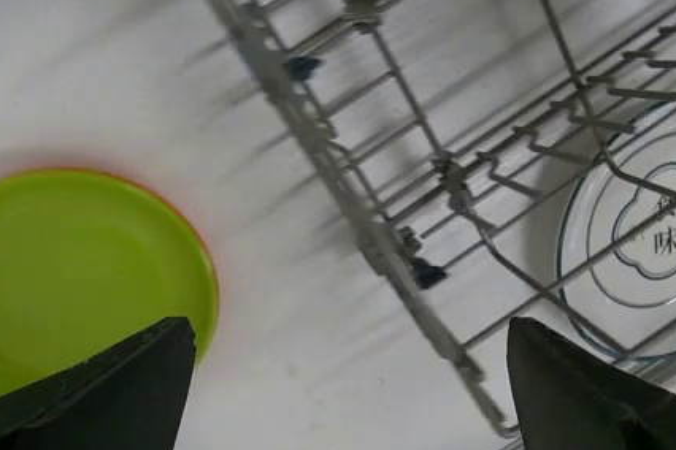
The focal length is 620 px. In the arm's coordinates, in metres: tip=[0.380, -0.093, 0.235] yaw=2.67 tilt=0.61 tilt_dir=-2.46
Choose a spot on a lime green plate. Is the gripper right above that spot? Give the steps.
Lime green plate: at (61, 279)
Spot straight below the gripper: (253, 167)
Gap right in the image: about -0.108 m
Gap up in the image: about -0.055 m
Image right, in the arm's axes = (cos(yaw), sin(yaw)) = (cos(2.67), sin(2.67)) = (-0.891, 0.454)
Image up, in the arm's axes = (-sin(yaw), cos(yaw)) = (-0.454, -0.891)
Move = gap right * image right + gap up * image up = -0.108 * (-0.891, 0.454) + (-0.055) * (-0.454, -0.891) = (0.121, 0.000) m
New position = tip + move = (0.380, -0.093) + (0.121, 0.000) = (0.501, -0.093) m
Length of the move = sqrt(0.121^2 + 0.000^2) = 0.121 m
Lined up (within 0.02 m)? 0.121 >= 0.02, so no
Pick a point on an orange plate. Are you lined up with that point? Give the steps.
Orange plate: at (211, 289)
Spot straight below the gripper: (253, 167)
Gap right in the image: about -0.029 m
Gap up in the image: about -0.065 m
Image right, in the arm's axes = (cos(yaw), sin(yaw)) = (cos(2.67), sin(2.67)) = (-0.891, 0.454)
Image up, in the arm's axes = (-sin(yaw), cos(yaw)) = (-0.454, -0.891)
Move = gap right * image right + gap up * image up = -0.029 * (-0.891, 0.454) + (-0.065) * (-0.454, -0.891) = (0.055, 0.045) m
New position = tip + move = (0.380, -0.093) + (0.055, 0.045) = (0.435, -0.048) m
Length of the move = sqrt(0.055^2 + 0.045^2) = 0.071 m
Lined up (within 0.02 m)? 0.071 >= 0.02, so no
